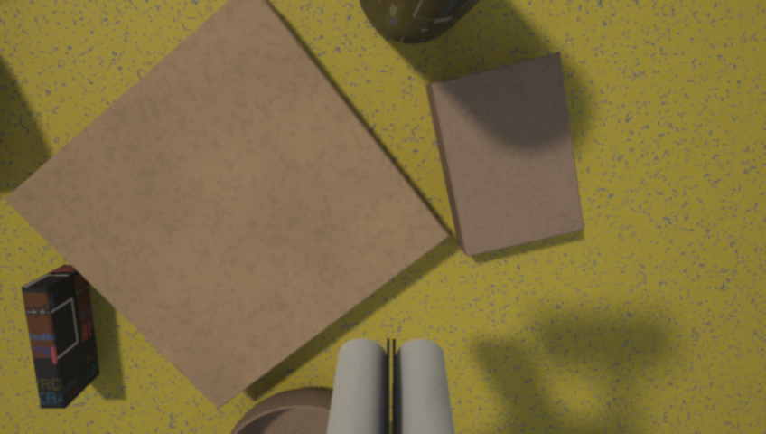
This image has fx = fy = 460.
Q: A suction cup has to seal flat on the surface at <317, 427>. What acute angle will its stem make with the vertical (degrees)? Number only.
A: 0
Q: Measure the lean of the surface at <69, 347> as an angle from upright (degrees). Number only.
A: 0
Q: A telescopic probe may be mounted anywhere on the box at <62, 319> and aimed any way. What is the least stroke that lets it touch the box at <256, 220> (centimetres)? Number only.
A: 1.3
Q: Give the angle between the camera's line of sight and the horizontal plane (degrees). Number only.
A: 76
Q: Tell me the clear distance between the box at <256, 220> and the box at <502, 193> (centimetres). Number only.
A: 0.6
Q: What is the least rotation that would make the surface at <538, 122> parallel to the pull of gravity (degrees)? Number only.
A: 90
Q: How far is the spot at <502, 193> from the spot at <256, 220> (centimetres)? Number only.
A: 11.7
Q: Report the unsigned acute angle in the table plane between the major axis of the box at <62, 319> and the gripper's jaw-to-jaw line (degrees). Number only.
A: 88
